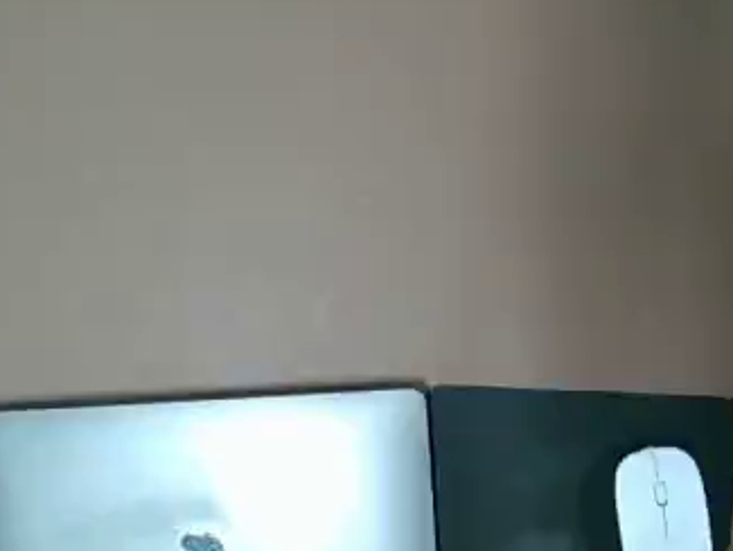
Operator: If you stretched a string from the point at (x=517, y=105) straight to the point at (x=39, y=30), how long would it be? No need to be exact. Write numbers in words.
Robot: Two hundred ninety millimetres.
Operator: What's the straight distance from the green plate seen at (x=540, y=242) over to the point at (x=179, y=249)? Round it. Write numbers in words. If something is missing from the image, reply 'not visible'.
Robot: not visible
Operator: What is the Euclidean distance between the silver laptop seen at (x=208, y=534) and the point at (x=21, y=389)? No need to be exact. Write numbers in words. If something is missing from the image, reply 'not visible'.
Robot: One hundred fifty-four millimetres.
